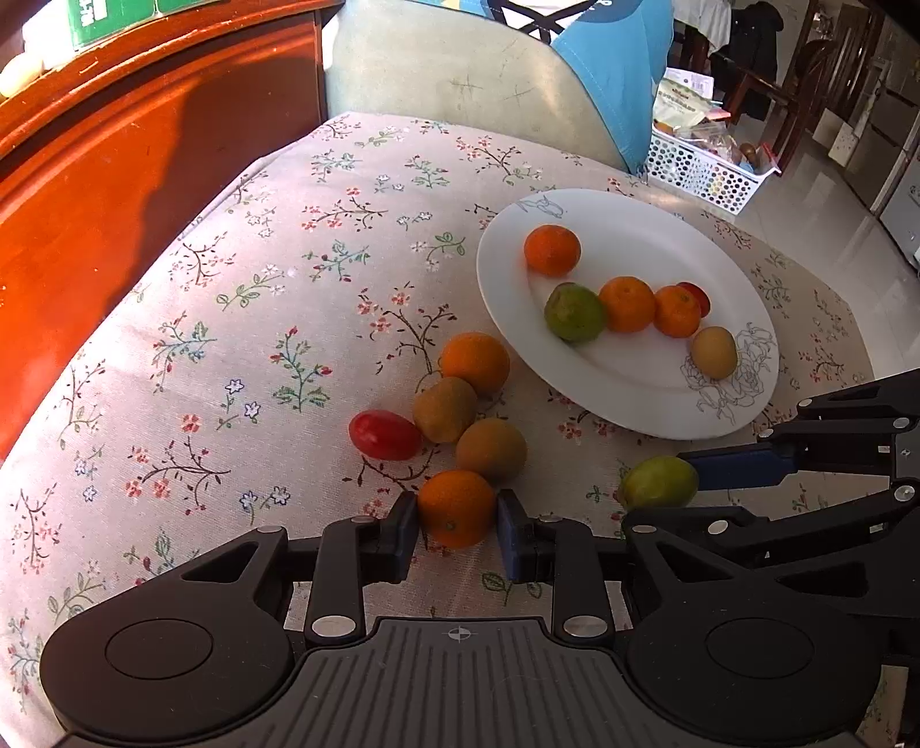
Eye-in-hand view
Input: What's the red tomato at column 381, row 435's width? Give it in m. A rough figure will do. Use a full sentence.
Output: The red tomato at column 381, row 435 has a width of 0.02 meters.
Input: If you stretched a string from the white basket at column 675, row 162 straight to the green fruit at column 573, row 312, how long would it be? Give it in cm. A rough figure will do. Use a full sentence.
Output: From the white basket at column 675, row 162 to the green fruit at column 573, row 312 it is 113 centimeters.
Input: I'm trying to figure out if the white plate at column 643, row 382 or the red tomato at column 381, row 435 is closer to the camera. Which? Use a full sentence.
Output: Between the white plate at column 643, row 382 and the red tomato at column 381, row 435, the lens is nearest to the red tomato.
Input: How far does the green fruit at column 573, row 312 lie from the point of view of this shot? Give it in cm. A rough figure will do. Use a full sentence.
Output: In this image, the depth of the green fruit at column 573, row 312 is roughly 20 centimeters.
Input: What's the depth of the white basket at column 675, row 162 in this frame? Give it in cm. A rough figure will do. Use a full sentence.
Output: The white basket at column 675, row 162 appears at a camera distance of 97 centimeters.
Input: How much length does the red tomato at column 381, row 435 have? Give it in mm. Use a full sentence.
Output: At its longest, the red tomato at column 381, row 435 measures roughly 31 millimeters.
